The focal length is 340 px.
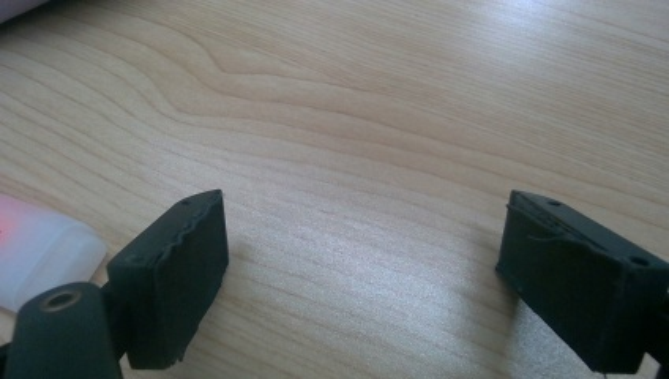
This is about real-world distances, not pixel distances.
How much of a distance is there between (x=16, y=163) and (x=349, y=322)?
12.6 centimetres

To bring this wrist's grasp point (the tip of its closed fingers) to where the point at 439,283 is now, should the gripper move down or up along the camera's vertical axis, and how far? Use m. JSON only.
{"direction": "down", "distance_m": 0.021}

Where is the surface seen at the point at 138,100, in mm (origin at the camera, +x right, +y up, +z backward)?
(-76, 34, -132)

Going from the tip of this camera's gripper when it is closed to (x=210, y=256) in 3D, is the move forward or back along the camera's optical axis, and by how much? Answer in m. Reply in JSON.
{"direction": "back", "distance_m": 0.034}

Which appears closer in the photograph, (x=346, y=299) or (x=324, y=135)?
(x=346, y=299)

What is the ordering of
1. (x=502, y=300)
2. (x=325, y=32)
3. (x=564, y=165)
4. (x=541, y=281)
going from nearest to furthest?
(x=541, y=281) → (x=502, y=300) → (x=564, y=165) → (x=325, y=32)

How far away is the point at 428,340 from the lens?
0.303 feet

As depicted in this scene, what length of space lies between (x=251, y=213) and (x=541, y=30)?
0.148m

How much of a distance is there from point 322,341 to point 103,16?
172 mm

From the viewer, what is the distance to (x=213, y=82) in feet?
0.448

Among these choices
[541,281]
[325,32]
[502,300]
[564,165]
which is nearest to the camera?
[541,281]

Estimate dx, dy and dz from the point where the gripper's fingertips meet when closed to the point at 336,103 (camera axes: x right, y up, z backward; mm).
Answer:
(-8, 39, -19)

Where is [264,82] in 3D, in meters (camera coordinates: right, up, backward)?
(-0.028, 0.042, -0.136)

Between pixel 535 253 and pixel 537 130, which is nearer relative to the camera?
pixel 535 253

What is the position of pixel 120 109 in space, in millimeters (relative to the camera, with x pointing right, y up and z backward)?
(-81, 30, -130)

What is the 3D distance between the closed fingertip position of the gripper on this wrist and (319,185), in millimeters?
16

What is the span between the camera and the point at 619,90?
0.134 m

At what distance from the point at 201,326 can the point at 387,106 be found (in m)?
0.096

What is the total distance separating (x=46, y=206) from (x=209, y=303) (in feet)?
0.250

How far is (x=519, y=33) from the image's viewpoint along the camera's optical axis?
15.0 centimetres

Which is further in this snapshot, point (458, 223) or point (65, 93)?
point (65, 93)

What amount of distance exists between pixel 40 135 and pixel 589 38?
22.5 centimetres

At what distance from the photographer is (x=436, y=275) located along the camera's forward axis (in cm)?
10.0

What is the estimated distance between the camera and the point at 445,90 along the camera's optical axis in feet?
0.440

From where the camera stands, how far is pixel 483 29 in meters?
0.151

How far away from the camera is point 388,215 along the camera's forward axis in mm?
109

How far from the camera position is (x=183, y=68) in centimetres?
14.0
